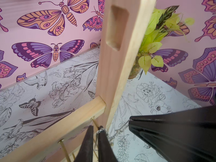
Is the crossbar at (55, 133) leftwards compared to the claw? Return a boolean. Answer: true
